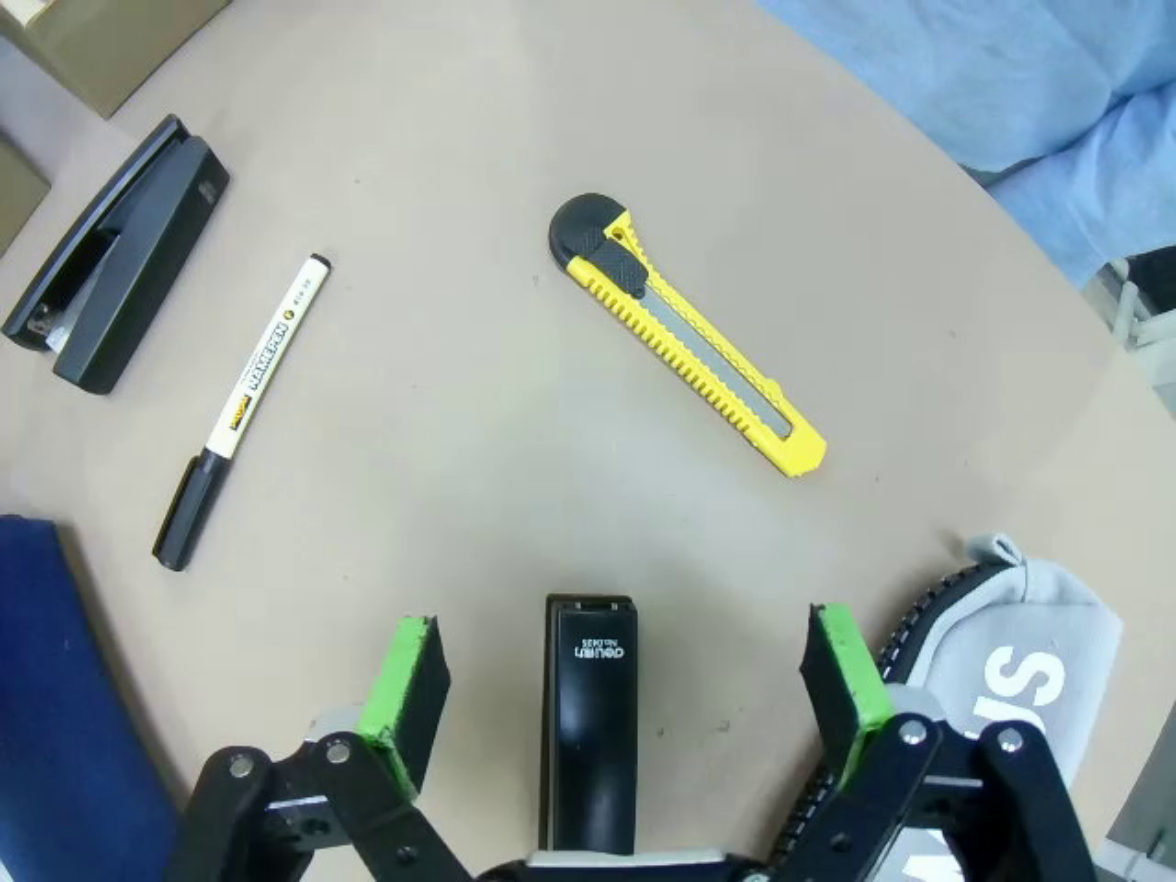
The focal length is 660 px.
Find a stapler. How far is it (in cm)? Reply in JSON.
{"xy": [590, 708], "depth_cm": 20.7}
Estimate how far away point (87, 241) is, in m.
0.208
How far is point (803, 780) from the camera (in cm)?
24.9
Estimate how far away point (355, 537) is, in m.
0.239
